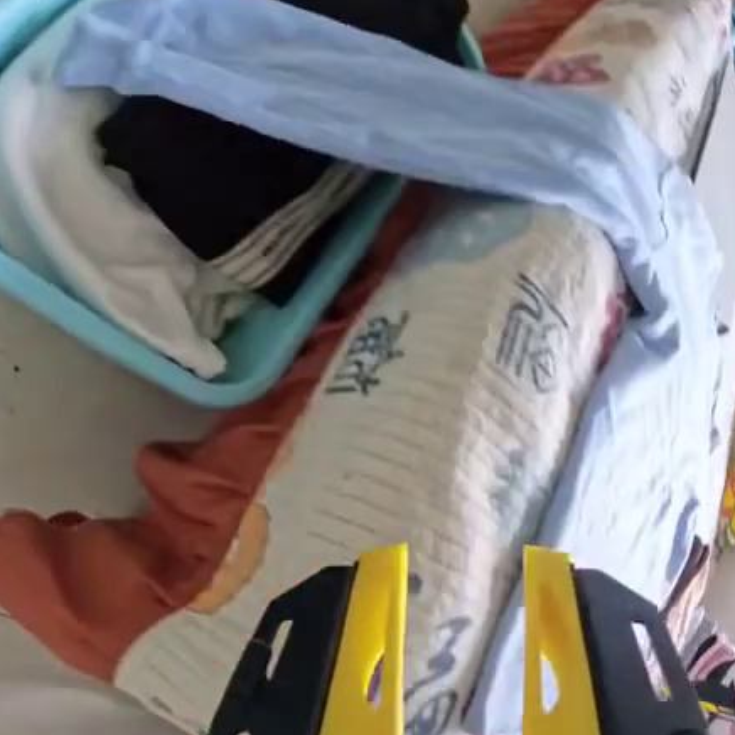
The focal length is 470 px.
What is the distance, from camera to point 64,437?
60.9 cm

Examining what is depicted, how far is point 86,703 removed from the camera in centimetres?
56.5

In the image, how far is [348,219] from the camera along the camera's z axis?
391 mm

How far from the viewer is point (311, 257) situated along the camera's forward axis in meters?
0.388

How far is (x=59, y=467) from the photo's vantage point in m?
0.603

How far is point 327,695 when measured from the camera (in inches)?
2.68

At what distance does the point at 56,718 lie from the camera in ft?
1.736

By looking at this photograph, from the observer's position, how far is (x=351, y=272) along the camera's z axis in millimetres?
374

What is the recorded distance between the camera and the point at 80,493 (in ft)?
2.022

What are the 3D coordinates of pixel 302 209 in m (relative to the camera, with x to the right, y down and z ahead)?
(-0.053, -0.126, 0.380)
